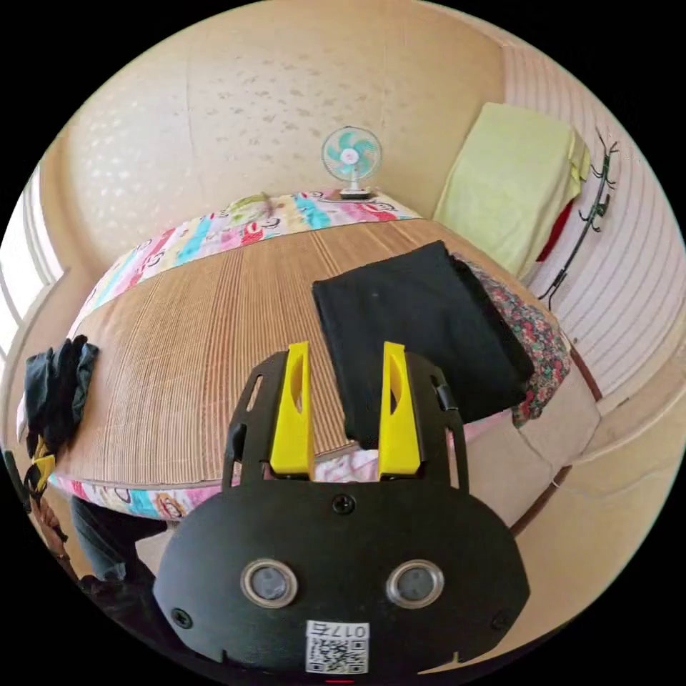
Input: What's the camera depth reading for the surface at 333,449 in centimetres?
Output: Close to 28.3 cm.
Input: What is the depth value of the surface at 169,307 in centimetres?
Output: Around 47.6 cm.
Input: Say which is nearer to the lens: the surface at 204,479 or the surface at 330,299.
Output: The surface at 204,479 is in front.
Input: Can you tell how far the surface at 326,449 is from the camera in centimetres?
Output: I'd say 28.4 cm.
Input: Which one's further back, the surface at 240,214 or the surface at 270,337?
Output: The surface at 240,214 is more distant.
